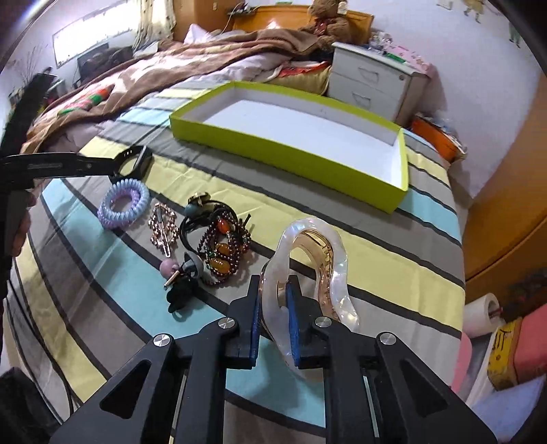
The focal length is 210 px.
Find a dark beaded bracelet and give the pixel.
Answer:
[224,253]

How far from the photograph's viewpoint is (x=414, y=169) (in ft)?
0.756

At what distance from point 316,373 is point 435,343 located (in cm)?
10.5

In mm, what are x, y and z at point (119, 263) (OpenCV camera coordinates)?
(-130, 29, 143)

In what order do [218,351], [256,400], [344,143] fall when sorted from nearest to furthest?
[218,351]
[256,400]
[344,143]

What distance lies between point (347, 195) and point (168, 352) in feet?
0.624

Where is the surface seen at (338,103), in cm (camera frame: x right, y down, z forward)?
(9.6, -18.0, 25.3)

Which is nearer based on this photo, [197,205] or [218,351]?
[218,351]

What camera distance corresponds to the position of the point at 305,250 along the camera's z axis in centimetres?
14.2

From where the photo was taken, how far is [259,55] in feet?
2.143

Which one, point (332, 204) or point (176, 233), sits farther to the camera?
point (332, 204)

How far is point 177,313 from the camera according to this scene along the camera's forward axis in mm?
128

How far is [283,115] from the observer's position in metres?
0.273

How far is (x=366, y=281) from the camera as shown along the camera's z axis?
146mm

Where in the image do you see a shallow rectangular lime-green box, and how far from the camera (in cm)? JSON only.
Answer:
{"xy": [291, 154], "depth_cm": 18.3}

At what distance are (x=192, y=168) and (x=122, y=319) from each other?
0.528 feet

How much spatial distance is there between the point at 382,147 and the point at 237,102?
237mm

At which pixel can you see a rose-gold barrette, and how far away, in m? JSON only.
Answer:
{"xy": [163, 227], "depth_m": 0.164}

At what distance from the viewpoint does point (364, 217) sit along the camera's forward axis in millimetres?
180

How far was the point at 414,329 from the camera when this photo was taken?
0.123m
